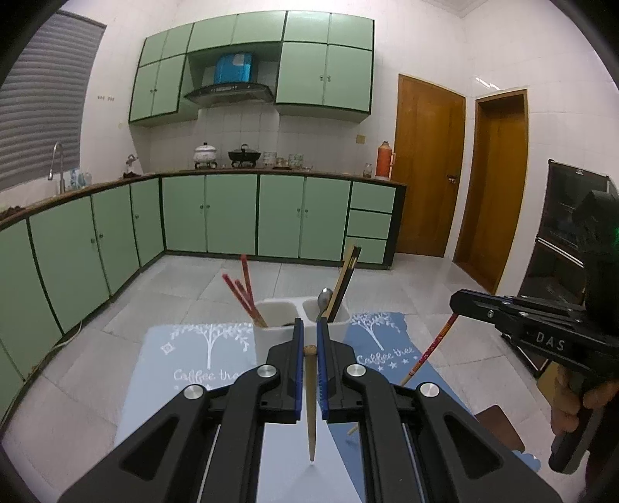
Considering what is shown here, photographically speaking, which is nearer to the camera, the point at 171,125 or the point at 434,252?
the point at 171,125

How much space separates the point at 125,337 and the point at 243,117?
218.7 centimetres

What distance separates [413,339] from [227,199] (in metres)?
1.719

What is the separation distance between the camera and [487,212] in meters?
2.081

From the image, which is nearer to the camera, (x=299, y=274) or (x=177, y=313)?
(x=177, y=313)

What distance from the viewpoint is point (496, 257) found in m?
1.920

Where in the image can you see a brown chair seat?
(499, 425)

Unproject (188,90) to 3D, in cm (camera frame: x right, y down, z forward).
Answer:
(-117.1, -167.8, 161.7)

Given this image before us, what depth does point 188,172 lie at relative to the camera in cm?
172.5

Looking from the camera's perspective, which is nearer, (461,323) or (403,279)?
(461,323)

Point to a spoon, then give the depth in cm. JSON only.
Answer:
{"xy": [324, 298], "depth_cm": 39.9}

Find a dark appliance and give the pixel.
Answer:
(560,271)

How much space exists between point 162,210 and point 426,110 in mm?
2878

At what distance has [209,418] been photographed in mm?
63

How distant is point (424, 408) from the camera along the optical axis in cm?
5.7

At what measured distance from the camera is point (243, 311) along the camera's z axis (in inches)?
54.00

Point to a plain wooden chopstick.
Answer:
[310, 402]

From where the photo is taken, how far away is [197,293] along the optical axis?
148.8 centimetres

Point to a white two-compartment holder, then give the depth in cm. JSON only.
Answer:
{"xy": [270, 332], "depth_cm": 31.7}

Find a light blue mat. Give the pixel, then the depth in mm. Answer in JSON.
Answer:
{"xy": [193, 355], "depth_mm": 385}

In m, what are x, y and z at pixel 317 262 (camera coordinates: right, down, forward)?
(0.069, -0.012, 2.062)

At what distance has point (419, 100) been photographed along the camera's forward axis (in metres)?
1.913

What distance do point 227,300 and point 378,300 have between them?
1.038 metres
